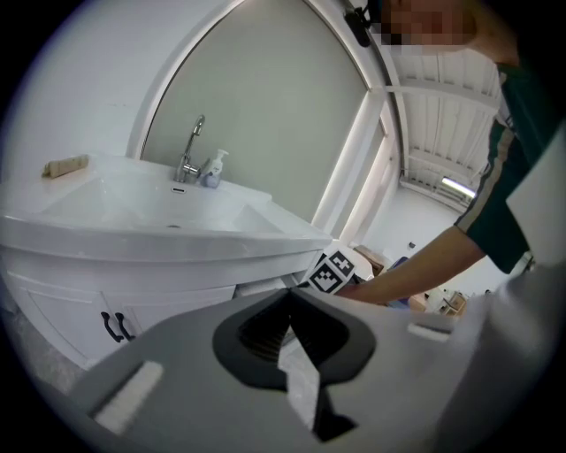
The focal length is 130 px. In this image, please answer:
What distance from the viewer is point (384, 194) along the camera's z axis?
240.5cm

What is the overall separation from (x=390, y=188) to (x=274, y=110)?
10.013 feet

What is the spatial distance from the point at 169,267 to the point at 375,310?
27.0 centimetres

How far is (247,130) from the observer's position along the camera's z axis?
67.0 cm

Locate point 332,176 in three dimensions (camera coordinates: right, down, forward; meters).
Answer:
(0.520, -0.542, 1.373)

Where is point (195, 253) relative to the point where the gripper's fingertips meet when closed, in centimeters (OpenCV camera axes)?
(-14.4, -1.1, 6.8)

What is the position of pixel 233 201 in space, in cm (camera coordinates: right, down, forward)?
(-23.6, -11.1, 57.9)

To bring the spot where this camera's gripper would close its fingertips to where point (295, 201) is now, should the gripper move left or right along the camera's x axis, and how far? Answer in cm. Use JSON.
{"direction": "right", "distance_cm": 9.2}

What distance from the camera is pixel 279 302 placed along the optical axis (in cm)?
9.1

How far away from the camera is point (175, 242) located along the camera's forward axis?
0.500 ft

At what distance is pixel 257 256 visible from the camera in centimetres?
27.3

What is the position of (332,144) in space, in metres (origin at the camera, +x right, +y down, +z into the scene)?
(0.462, -0.793, 1.147)

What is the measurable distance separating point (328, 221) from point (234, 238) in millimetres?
1331

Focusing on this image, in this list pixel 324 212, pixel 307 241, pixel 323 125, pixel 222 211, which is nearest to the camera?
pixel 307 241

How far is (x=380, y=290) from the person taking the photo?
20.6 centimetres

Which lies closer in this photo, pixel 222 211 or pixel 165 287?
pixel 165 287

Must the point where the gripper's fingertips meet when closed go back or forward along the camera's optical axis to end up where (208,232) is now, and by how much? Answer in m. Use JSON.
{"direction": "forward", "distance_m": 0.080}

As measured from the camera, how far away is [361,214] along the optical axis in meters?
2.051

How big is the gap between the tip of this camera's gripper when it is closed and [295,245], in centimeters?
24.4

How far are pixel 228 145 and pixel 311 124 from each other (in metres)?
0.688

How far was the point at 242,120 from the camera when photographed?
2.059 ft

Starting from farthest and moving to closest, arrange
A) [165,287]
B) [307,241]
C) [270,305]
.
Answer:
1. [307,241]
2. [165,287]
3. [270,305]

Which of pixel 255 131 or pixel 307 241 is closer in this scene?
pixel 307 241

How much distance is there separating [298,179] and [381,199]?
236.5 centimetres

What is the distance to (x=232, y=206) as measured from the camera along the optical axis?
1.885 ft

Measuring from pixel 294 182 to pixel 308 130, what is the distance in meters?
0.441

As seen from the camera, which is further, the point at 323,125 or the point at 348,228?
the point at 348,228
